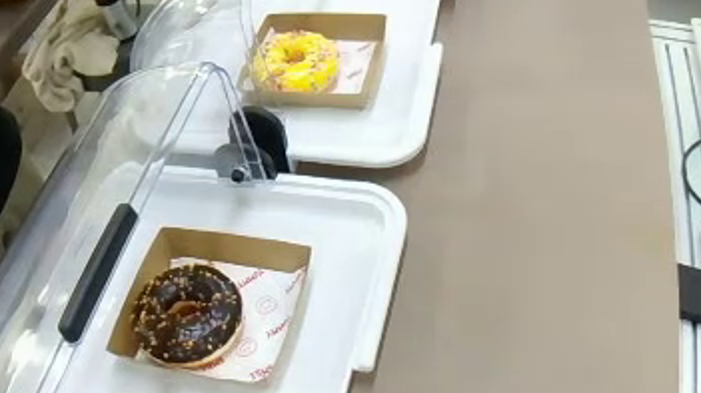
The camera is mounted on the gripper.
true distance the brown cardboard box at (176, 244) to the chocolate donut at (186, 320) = 8.8 centimetres
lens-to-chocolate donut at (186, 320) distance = 58.4 centimetres
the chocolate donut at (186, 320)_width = 9.2 centimetres
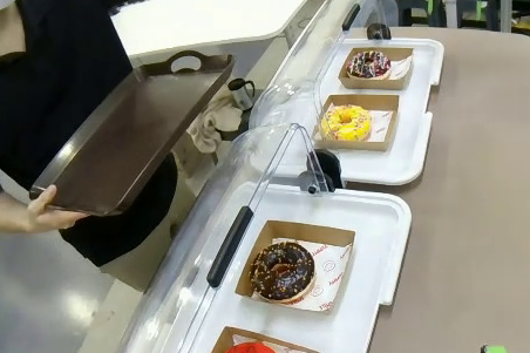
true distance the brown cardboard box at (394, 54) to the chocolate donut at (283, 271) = 58.1 centimetres
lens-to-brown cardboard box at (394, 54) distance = 87.3 centimetres
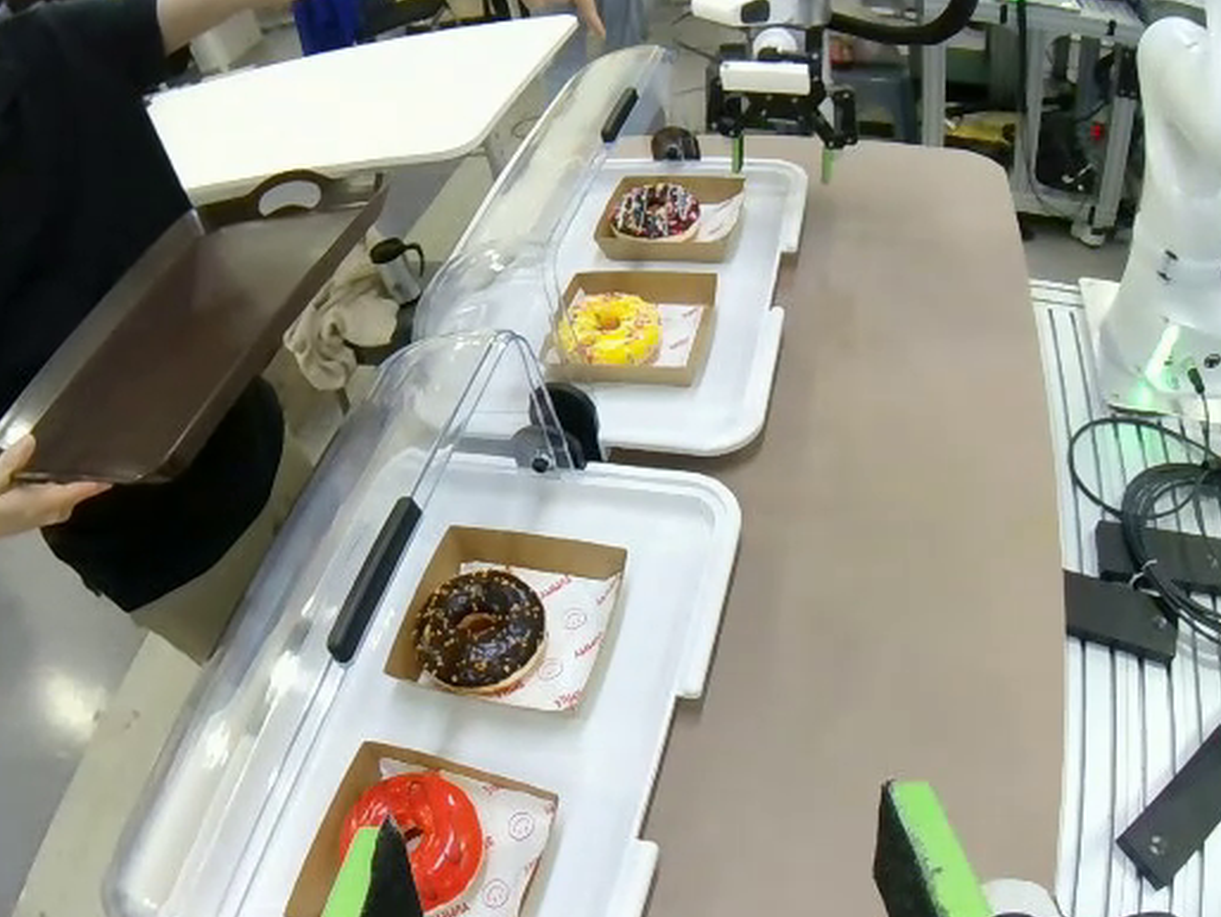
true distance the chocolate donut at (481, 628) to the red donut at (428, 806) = 13.4 centimetres
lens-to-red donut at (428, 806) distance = 50.8 centimetres
